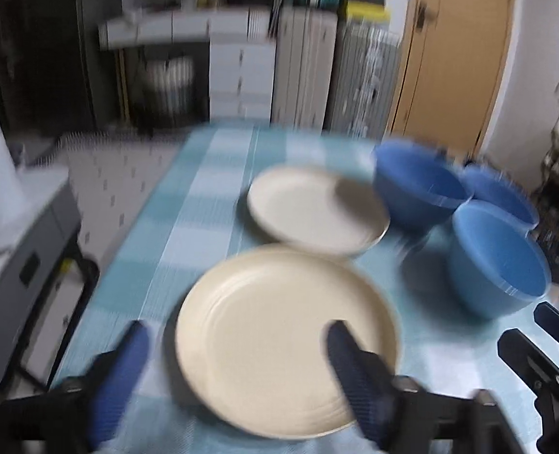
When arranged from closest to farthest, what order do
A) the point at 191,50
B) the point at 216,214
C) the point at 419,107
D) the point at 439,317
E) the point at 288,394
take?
the point at 288,394 → the point at 439,317 → the point at 216,214 → the point at 191,50 → the point at 419,107

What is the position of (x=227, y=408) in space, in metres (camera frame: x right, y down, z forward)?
(-0.038, 0.145, 0.205)

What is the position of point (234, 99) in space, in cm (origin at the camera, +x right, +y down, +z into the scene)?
(-22.6, -69.9, 150.9)

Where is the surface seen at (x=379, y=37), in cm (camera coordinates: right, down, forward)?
(54.3, -96.3, 124.3)

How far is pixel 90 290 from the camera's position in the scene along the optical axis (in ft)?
2.351

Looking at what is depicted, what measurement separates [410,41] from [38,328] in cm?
248.0

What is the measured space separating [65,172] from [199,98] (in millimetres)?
1206

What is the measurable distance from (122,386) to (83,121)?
1953 mm

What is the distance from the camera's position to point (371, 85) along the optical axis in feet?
4.639

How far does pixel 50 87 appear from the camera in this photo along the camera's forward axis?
1.305 m

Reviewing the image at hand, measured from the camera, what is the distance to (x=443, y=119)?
1.993 metres

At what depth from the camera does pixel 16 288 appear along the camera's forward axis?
391mm

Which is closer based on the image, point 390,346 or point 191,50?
point 390,346

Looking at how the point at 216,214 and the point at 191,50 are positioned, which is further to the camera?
the point at 191,50

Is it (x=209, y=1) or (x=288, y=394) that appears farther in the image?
(x=209, y=1)

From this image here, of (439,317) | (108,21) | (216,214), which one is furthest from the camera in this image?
(108,21)

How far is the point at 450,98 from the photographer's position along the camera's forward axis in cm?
187.6

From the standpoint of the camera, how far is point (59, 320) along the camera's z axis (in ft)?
2.074

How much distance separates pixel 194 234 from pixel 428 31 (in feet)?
7.198

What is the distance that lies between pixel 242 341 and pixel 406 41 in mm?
2178

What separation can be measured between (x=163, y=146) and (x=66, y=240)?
989mm

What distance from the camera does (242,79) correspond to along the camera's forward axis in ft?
4.717

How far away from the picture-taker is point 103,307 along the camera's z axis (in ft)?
0.830
